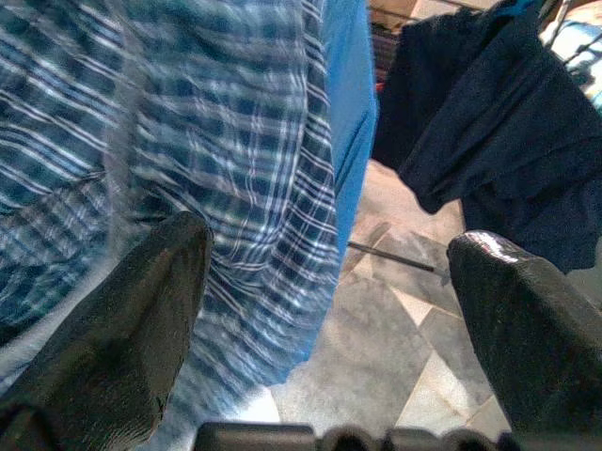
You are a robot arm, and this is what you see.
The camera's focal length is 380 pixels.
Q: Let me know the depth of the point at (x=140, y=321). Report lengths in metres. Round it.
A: 0.06 m or so.
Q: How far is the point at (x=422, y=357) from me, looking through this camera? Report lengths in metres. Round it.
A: Maybe 0.96 m.
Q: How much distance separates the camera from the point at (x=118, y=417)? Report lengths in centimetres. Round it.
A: Somewhere near 6 cm.
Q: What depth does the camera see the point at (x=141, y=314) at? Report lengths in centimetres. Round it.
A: The point at (x=141, y=314) sits about 6 cm away.
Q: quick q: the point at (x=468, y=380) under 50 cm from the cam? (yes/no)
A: No
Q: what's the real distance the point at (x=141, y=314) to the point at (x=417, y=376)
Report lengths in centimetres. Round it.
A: It's about 98 cm.
